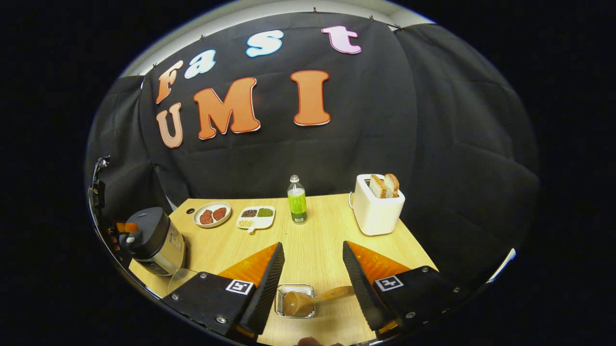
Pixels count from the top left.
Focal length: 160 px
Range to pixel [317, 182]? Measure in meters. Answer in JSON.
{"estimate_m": 0.786}
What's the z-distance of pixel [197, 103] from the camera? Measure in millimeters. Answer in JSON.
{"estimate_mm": 548}
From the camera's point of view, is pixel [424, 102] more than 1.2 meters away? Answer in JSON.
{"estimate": false}
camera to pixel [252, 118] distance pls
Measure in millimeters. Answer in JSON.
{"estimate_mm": 629}
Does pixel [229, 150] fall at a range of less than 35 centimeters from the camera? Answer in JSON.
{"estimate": false}
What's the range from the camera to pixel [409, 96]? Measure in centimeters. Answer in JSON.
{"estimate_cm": 57.8}
